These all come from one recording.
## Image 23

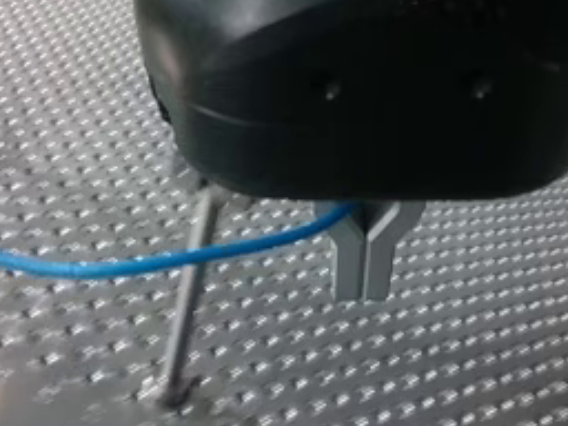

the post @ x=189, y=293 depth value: 25.3cm.
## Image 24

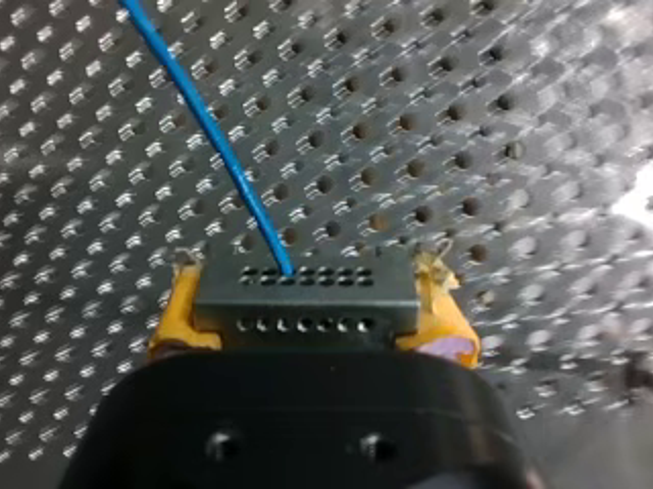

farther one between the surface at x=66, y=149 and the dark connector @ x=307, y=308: The surface at x=66, y=149.
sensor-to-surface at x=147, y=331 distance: 28.9cm.
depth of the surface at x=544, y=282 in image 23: 44.2cm.
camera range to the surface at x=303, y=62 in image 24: 26.0cm.
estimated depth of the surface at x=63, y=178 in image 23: 39.0cm.
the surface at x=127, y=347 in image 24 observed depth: 29.2cm.
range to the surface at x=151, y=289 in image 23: 33.2cm.
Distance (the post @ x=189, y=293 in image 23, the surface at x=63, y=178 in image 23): 17.1cm.
